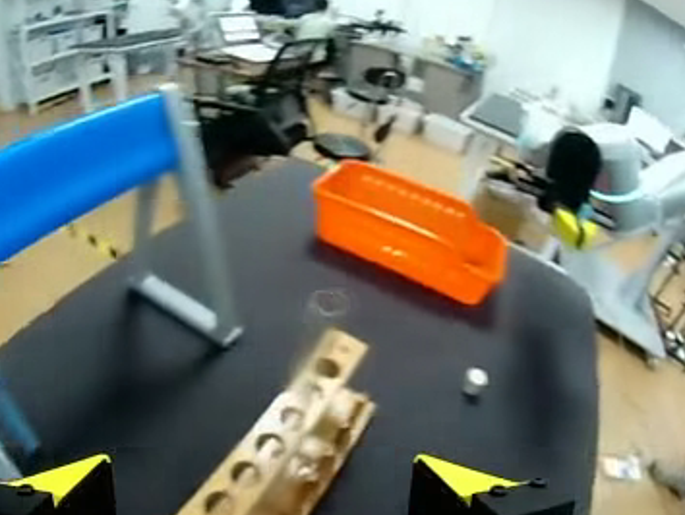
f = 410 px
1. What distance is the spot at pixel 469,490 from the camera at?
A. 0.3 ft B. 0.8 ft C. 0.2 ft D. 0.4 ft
A
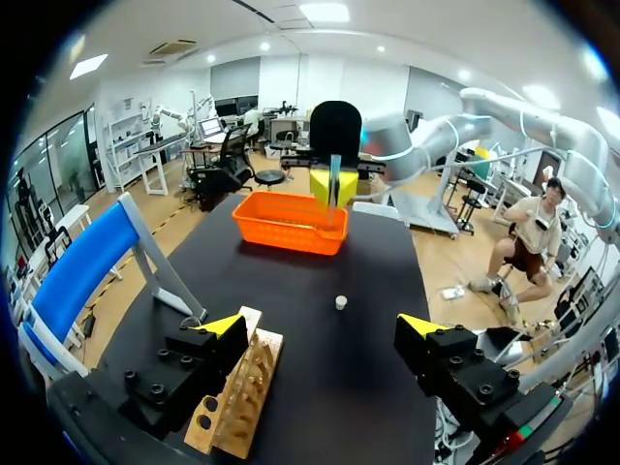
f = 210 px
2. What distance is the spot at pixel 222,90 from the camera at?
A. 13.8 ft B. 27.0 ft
A
